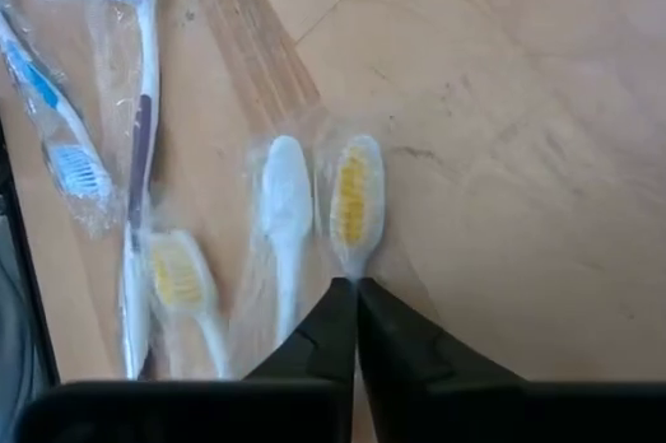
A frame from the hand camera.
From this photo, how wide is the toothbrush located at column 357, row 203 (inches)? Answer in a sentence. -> From the image, the width of the toothbrush located at column 357, row 203 is estimated at 0.5 in.
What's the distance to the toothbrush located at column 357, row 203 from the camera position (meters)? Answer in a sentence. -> The z-distance from the camera to the toothbrush located at column 357, row 203 is 0.099 m.
